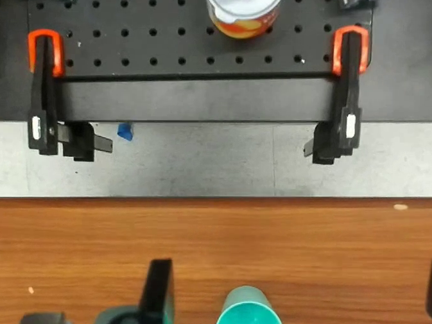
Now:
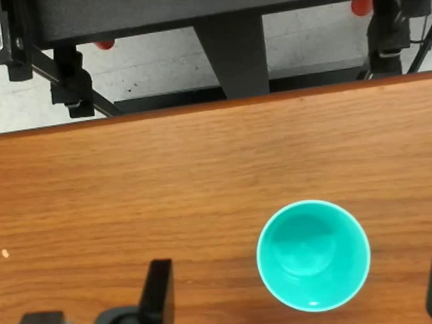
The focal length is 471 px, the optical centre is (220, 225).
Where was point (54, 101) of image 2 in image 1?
[65, 155]
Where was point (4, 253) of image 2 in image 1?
[30, 290]
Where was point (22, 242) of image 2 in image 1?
[45, 283]
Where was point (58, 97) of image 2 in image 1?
[68, 152]
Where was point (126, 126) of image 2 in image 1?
[130, 211]
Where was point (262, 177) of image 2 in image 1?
[223, 259]
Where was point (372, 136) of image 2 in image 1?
[300, 241]
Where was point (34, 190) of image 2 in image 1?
[57, 247]
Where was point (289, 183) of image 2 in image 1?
[241, 265]
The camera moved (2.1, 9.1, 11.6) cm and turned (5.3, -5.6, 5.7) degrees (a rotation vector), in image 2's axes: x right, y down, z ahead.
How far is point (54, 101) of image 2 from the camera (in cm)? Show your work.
Match in image 1: (65, 155)
Lens distortion: small
Corrected for the turn = (65, 155) rotated by (-5.3, 5.6, -5.7) degrees = (112, 213)
Disparity in y = 213 − 101 = 112 px
Pixels from centre = 213 − 225 = -12 px
Depth = (focal length × move down − pixels from centre × move ahead) ÷ disparity = (471 × 9.1 − (-12) × 11.6) ÷ 112 = (4286.1 − (-139.2)) ÷ 112 = 4425.3 ÷ 112 = 39.5 cm
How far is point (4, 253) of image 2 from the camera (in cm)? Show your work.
Match in image 1: (30, 290)
Lens distortion: small
Corrected for the turn = (30, 290) rotated by (-5.3, 5.6, -5.7) degrees = (88, 348)
Disparity in y = 348 − 253 = 95 px
Pixels from centre = 348 − 225 = 123 px
Depth = (focal length × move down − pixels from centre × move ahead) ÷ disparity = (471 × 9.1 − 123 × 11.6) ÷ 95 = (4286.1 − 1426.8) ÷ 95 = 2859.3 ÷ 95 = 30.1 cm
